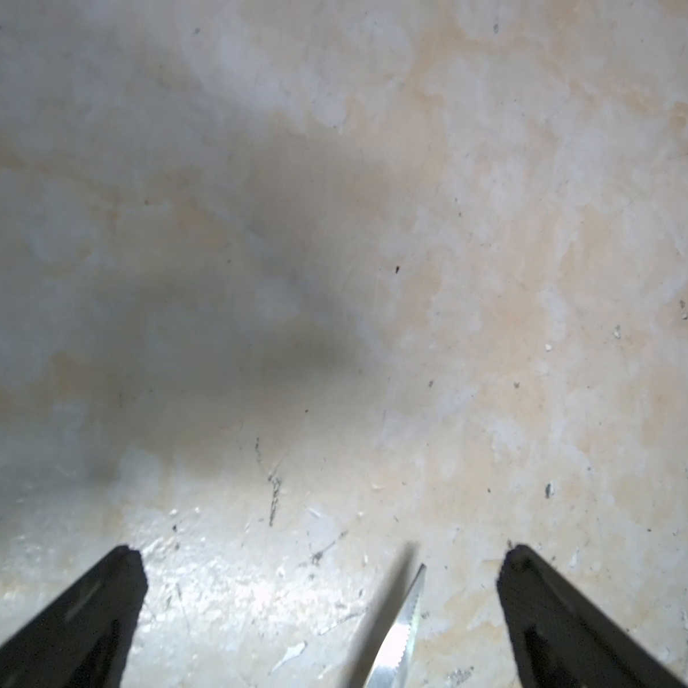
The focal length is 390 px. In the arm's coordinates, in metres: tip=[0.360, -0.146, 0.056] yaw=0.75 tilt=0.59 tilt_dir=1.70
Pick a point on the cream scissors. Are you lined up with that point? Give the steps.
Cream scissors: pixel (396, 632)
Where the gripper would land: (291, 498)
Offset right in the image ~ 0.043 m
Offset up in the image ~ -0.056 m
Image right, in the arm's axes = (cos(yaw), sin(yaw)) = (cos(0.75), sin(0.75)) = (0.732, 0.682)
Image up, in the arm's axes = (-sin(yaw), cos(yaw)) = (-0.682, 0.732)
Move = offset right * image right + offset up * image up = 0.043 * (0.732, 0.682) + (-0.056) * (-0.682, 0.732) = (0.070, -0.012) m
New position = tip + move = (0.360, -0.146) + (0.070, -0.012) = (0.430, -0.158) m
Length of the move = sqrt(0.070**2 + (-0.012)**2) = 0.071 m
Lined up (within 0.02 m)? 0.071 >= 0.02, so no
